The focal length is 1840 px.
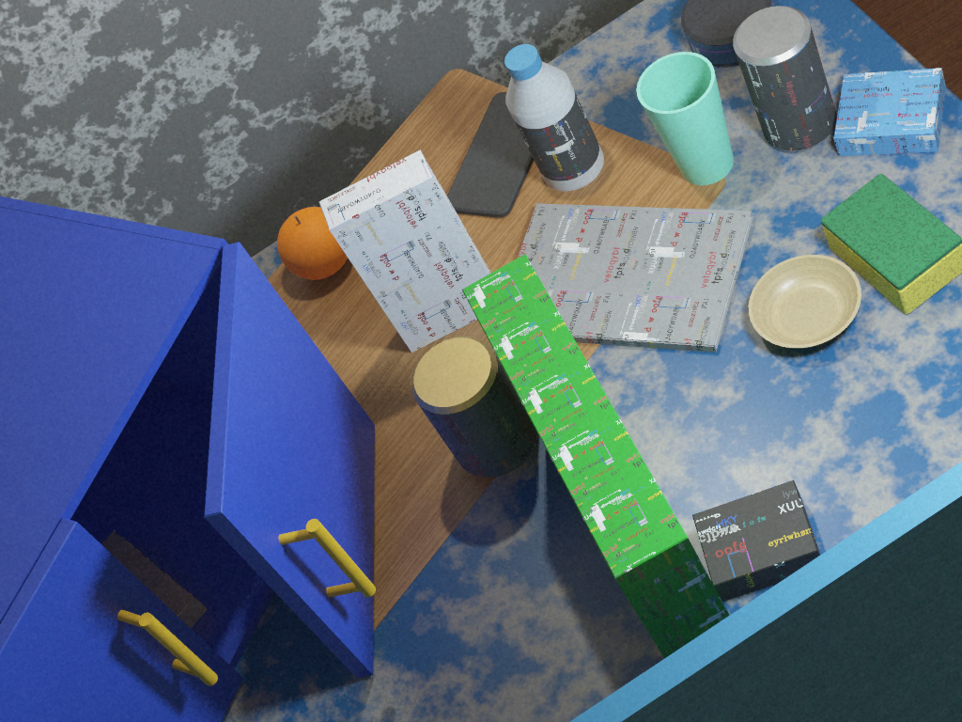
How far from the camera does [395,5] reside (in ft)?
6.807

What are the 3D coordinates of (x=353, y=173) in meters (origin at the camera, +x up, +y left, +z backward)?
(0.225, 0.153, -2.211)

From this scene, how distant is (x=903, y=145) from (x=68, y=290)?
707 mm

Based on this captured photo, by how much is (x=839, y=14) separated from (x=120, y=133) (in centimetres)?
79.9

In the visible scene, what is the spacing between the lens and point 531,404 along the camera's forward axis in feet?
4.300

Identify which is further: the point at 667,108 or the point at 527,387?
the point at 667,108

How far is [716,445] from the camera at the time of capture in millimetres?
1483

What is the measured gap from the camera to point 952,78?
266.6 cm

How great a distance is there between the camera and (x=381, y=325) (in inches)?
65.97

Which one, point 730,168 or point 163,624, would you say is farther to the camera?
point 730,168

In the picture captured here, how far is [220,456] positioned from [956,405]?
56.9 cm

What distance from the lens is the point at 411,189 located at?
1499mm

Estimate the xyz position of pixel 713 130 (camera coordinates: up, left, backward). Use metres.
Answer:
(0.198, -0.199, -1.579)

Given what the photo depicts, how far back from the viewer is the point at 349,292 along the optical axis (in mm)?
1712

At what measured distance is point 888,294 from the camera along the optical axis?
1.492m

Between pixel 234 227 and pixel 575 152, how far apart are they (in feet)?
2.141

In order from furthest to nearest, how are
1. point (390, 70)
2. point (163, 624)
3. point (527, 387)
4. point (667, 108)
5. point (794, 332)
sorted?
1. point (390, 70)
2. point (667, 108)
3. point (794, 332)
4. point (163, 624)
5. point (527, 387)

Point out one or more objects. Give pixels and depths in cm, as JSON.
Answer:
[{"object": "cup", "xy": [693, 124], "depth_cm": 156.0}, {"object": "box", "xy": [756, 540], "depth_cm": 139.0}]
